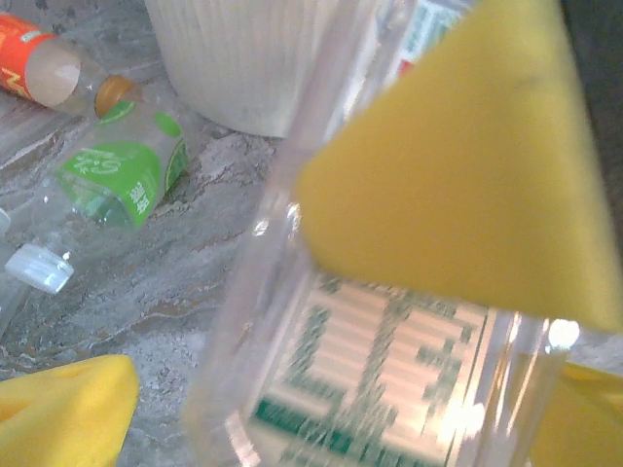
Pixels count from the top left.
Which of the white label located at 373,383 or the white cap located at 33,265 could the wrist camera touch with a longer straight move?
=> the white cap
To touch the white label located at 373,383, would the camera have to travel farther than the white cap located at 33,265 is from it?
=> no
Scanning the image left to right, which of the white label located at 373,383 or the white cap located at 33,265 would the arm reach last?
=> the white label
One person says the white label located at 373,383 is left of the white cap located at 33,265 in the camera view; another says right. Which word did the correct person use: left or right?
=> right
